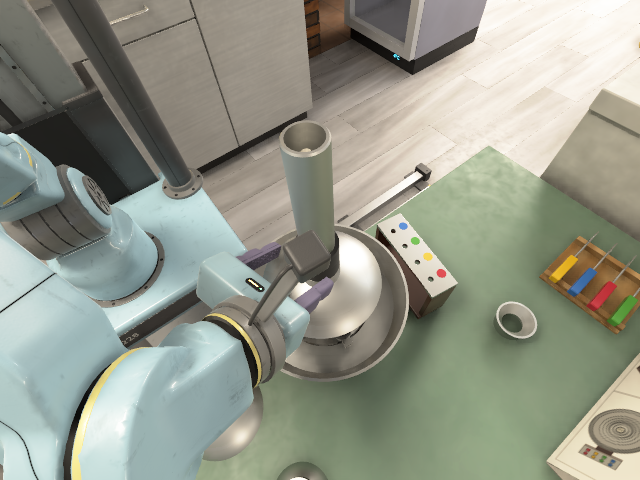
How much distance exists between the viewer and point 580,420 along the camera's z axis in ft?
1.53

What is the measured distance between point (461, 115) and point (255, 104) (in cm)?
112.5

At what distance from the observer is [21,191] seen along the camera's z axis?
38.6 centimetres

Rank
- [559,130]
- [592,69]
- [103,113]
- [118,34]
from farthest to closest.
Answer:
[592,69]
[559,130]
[118,34]
[103,113]

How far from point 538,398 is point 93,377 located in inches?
21.69

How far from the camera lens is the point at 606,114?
0.55m

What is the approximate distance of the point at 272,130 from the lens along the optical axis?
1847mm

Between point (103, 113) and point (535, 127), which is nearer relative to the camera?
point (103, 113)

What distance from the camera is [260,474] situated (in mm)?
455

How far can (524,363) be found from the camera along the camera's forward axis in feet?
1.67

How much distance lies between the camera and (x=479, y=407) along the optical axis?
48.2 centimetres

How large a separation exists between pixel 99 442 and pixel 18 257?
3.74 inches

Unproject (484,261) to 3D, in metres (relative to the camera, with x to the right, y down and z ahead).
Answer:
(0.292, 0.038, 0.603)

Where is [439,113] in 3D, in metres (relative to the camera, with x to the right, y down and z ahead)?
(0.668, -0.707, 1.898)

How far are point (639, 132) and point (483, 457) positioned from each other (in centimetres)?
54.2

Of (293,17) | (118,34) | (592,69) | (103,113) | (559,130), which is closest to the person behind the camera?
(103,113)

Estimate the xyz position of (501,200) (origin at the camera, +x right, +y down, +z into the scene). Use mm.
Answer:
(359, -78, 672)

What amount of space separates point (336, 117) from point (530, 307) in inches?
63.45

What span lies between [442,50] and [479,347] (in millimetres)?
2146

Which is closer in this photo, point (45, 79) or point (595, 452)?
point (595, 452)

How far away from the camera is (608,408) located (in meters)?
0.46

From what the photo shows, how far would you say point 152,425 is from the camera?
165 millimetres

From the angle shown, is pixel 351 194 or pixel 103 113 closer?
pixel 103 113
